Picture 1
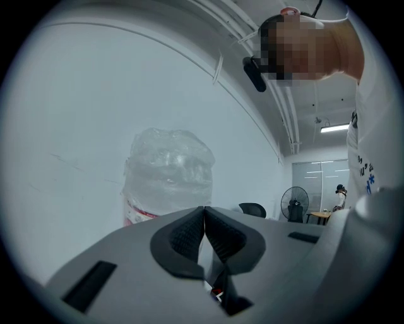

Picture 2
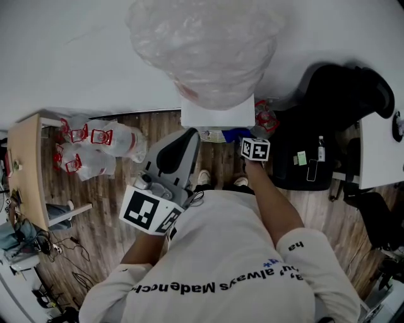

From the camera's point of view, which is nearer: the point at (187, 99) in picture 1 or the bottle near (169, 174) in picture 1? The bottle near (169, 174) in picture 1.
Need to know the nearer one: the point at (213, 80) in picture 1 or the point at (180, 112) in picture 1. The point at (180, 112) in picture 1.
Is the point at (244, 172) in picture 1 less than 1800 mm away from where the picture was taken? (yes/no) Yes.
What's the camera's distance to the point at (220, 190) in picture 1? 622 mm.
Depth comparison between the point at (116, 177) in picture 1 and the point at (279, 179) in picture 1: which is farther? The point at (279, 179) in picture 1.
